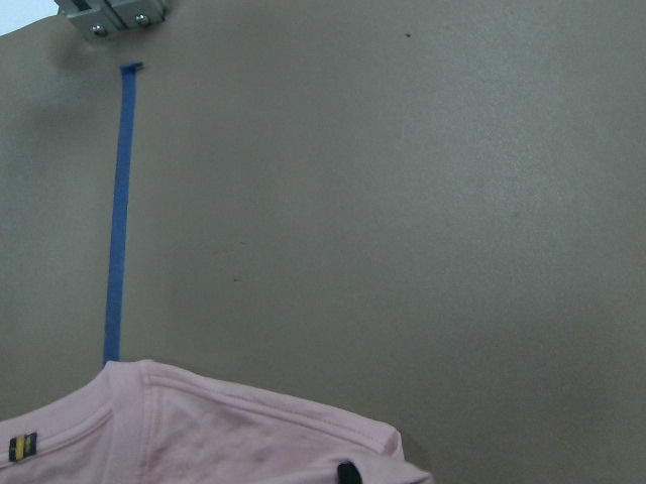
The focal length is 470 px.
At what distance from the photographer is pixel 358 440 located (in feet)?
0.714

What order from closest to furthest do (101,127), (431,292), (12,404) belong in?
(431,292), (12,404), (101,127)

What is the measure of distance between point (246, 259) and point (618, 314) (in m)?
0.185

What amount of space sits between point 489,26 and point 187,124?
192 mm

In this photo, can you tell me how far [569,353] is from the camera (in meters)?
0.213

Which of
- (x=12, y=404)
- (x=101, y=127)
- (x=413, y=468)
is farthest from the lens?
(x=101, y=127)

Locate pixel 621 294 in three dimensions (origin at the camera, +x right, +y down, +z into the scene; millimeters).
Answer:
(137, 25, 215)

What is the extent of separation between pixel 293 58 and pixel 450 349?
198mm

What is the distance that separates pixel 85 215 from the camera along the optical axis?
0.291 metres

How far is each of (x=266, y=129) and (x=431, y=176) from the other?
0.103 meters

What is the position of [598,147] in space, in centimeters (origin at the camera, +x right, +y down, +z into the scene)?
(14.0, -4.7, 23.8)

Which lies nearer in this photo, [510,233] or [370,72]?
[510,233]

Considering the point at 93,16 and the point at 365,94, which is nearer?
the point at 365,94

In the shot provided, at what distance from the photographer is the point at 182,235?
10.74 inches

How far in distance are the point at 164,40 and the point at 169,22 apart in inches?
0.59

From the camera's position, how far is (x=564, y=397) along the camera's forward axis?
20.8 cm

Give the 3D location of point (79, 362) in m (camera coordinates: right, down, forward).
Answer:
(-0.138, 0.069, 0.262)

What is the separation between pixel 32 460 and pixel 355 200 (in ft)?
0.734

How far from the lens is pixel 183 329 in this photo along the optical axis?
255mm

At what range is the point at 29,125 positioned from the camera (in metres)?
0.324

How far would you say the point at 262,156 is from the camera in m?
0.277

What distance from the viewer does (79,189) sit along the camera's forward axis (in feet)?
0.980

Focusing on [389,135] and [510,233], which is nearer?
[510,233]
